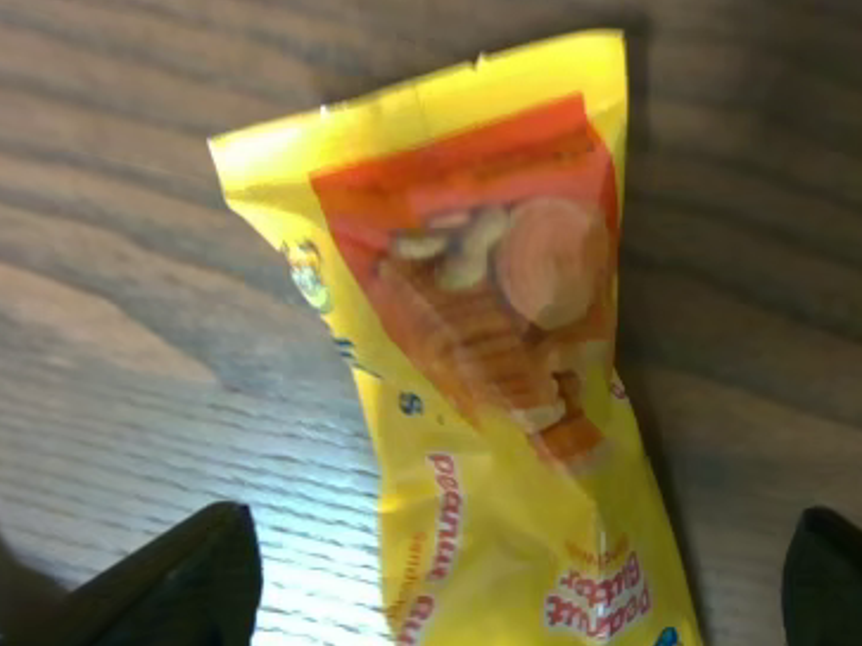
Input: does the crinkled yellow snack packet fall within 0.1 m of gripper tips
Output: yes
